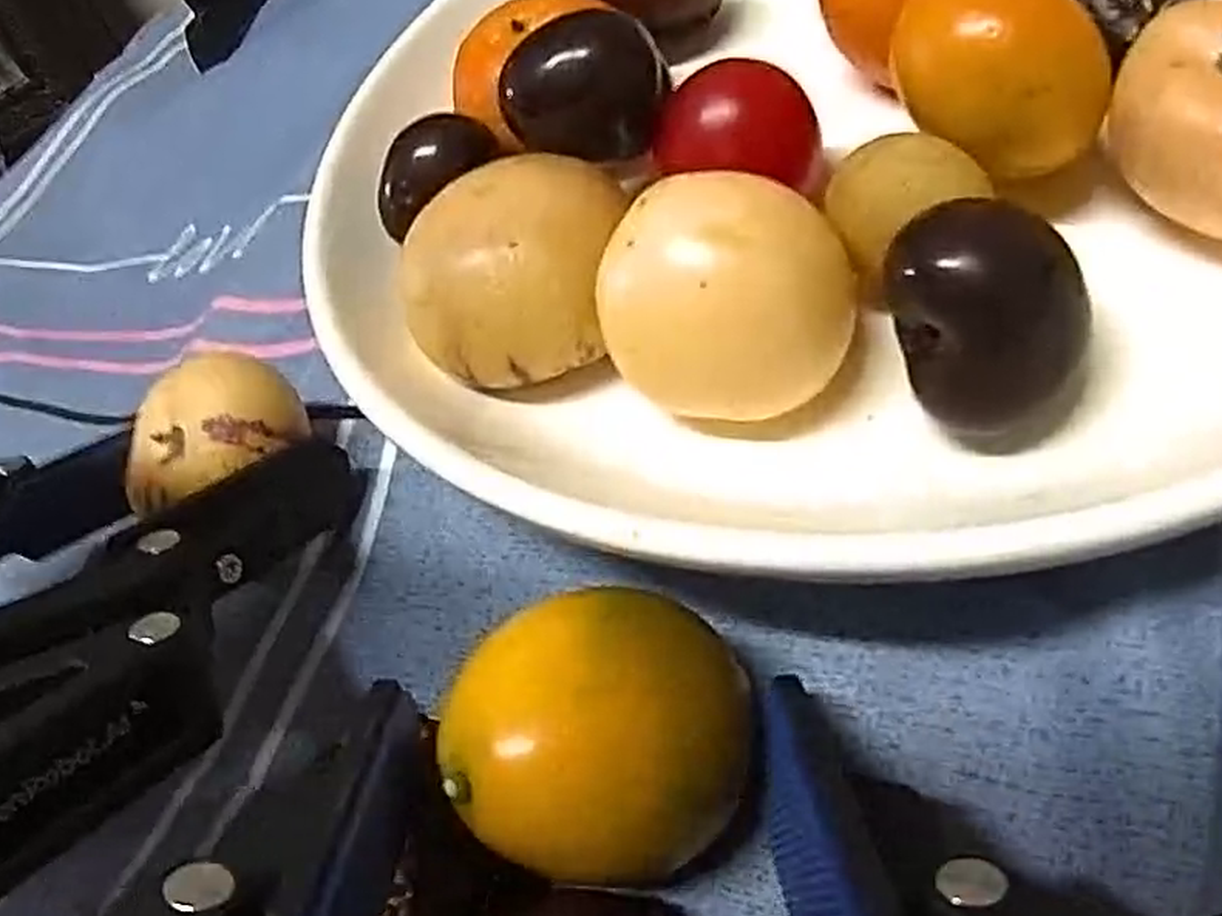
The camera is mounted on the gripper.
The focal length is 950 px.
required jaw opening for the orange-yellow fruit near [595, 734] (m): 0.04
